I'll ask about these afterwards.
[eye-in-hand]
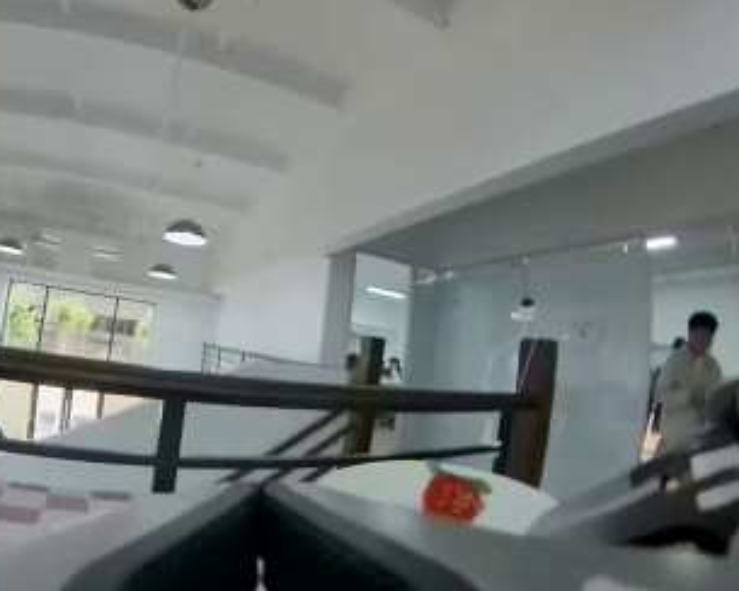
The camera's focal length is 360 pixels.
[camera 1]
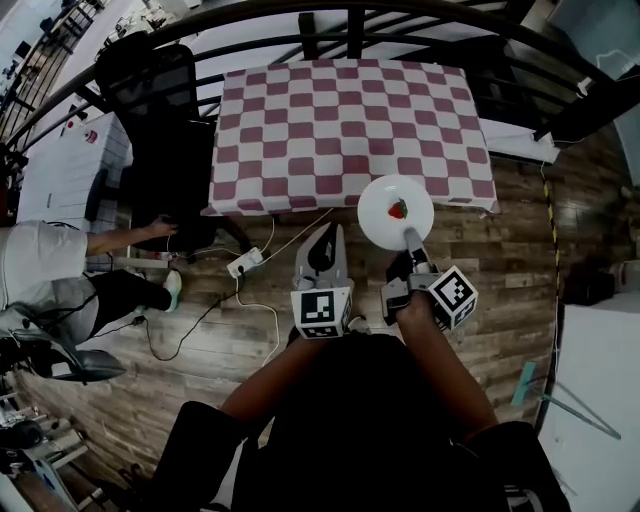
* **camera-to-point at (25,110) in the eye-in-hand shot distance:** 8.6 ft
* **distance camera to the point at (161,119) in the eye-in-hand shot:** 11.6 ft
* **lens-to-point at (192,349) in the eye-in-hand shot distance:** 17.8 ft
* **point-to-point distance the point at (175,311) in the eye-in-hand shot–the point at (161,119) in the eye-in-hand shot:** 10.1 ft
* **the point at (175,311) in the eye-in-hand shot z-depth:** 17.5 ft
